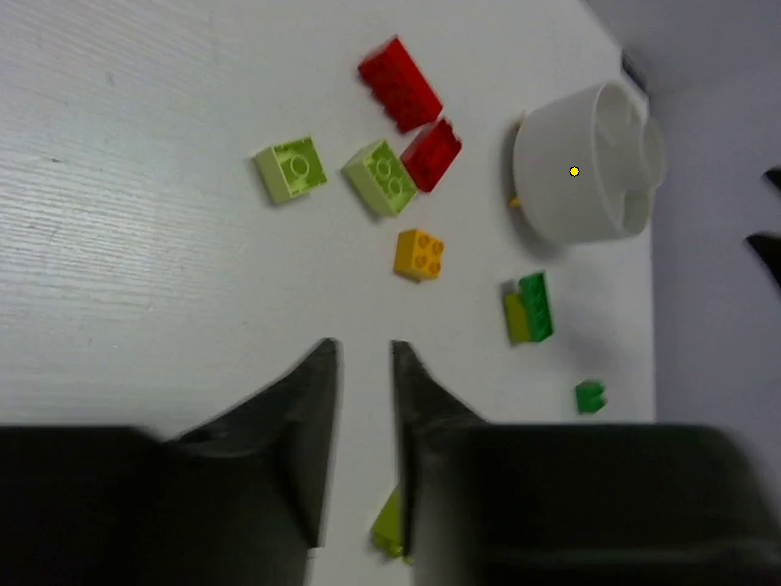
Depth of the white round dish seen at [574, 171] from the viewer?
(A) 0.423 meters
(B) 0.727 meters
(A)
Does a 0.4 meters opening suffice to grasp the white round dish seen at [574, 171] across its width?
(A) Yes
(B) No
(A)
